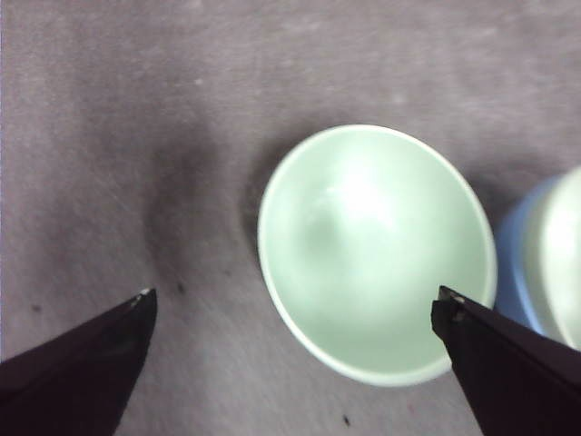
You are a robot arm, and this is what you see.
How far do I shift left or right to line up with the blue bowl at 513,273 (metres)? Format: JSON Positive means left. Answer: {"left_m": -0.129}
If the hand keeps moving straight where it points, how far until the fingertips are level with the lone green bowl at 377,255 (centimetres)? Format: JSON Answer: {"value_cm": 13.8}
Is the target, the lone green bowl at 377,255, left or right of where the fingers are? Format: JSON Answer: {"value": "right"}
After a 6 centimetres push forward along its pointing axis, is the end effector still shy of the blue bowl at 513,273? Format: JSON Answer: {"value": true}
